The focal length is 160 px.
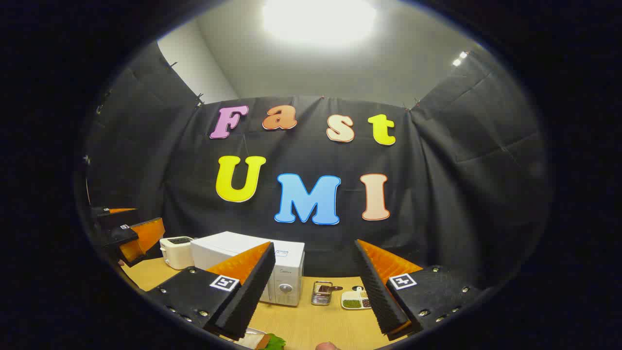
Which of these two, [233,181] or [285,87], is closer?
[233,181]

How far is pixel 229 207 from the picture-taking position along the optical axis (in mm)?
813

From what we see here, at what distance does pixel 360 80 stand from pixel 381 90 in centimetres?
39.6

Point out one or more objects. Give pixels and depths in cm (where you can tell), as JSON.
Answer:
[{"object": "toaster", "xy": [176, 252]}, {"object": "microwave oven", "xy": [277, 272], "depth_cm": 39.0}, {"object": "cloth wall", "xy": [461, 194]}, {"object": "divided dish", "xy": [354, 299]}, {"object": "small metal rack", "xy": [321, 293], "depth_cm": 46.1}]

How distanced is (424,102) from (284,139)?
999mm

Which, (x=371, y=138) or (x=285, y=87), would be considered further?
(x=285, y=87)

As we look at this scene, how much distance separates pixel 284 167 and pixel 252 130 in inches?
15.47

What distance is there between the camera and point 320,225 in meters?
0.809

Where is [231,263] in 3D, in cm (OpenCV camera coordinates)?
(-6.6, 7.8, 9.6)

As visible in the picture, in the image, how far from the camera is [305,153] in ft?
2.996

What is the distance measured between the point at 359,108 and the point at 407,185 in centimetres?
70.2

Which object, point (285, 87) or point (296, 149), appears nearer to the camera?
point (296, 149)

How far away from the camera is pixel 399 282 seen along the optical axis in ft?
0.200

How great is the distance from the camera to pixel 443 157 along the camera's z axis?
0.638m

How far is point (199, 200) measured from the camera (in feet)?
2.618

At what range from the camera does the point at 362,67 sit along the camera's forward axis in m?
1.546

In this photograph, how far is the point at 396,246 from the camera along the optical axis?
73.7 centimetres

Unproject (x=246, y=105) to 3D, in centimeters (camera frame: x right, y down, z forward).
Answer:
(-52.2, -64.5, 100.6)
